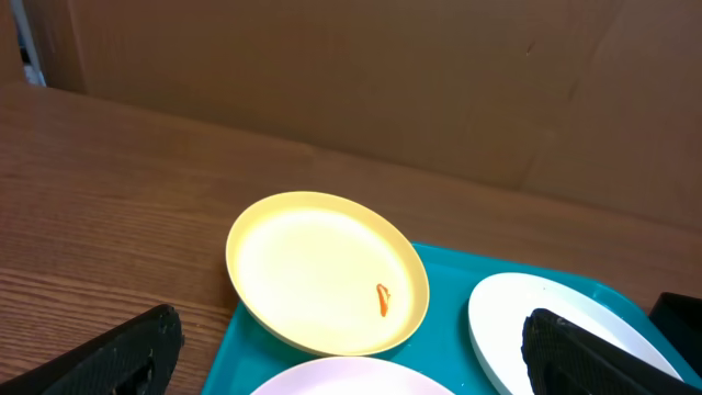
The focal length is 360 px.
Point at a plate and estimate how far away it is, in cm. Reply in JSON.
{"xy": [327, 273], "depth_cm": 33.5}
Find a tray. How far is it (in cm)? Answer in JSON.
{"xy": [255, 356], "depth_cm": 25.8}
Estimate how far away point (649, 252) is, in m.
0.537
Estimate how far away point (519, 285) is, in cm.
37.0
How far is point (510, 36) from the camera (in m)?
0.510
